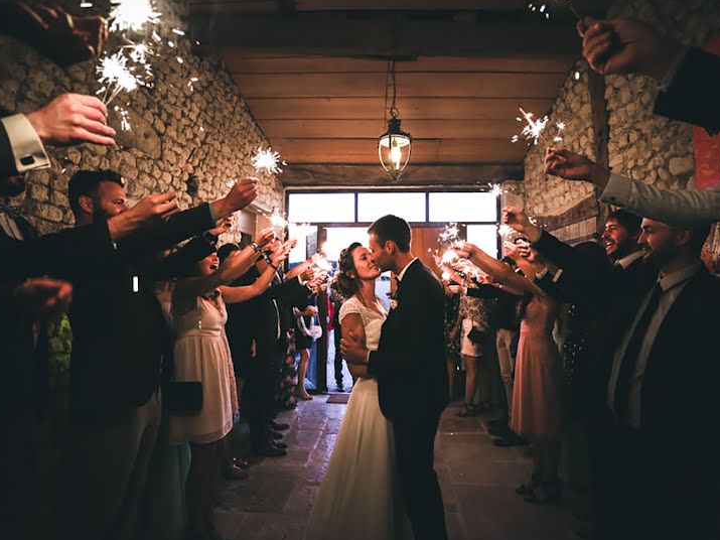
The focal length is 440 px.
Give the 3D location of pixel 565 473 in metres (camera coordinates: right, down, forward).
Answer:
(1.79, 1.76, 3.80)

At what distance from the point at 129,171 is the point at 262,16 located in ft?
8.22

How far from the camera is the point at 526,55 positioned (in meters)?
4.97

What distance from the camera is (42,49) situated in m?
1.13

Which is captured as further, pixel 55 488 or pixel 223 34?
pixel 223 34

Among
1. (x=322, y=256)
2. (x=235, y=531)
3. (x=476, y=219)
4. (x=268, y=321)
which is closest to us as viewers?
(x=235, y=531)

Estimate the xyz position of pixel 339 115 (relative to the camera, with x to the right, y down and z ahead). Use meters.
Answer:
(-0.32, -2.46, 6.97)

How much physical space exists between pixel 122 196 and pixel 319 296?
16.9 ft

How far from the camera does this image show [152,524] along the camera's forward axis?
2648 mm

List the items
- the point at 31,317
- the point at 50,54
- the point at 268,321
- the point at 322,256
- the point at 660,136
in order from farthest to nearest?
the point at 322,256 → the point at 268,321 → the point at 660,136 → the point at 31,317 → the point at 50,54

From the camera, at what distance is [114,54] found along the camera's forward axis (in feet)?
11.2

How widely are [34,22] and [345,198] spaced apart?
25.7 ft

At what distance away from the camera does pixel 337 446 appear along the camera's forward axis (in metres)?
2.51

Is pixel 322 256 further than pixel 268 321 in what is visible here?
Yes

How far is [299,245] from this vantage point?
28.8ft

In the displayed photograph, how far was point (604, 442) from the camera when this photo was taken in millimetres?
2370

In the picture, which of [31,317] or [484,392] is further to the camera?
[484,392]

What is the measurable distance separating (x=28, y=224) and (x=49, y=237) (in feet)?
2.33

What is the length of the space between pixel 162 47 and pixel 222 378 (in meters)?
3.34

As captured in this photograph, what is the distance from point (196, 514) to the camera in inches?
107

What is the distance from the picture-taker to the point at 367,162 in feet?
27.4

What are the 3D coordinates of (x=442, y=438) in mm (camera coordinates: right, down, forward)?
(922, 1879, 4883)

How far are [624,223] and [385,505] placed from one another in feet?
8.20
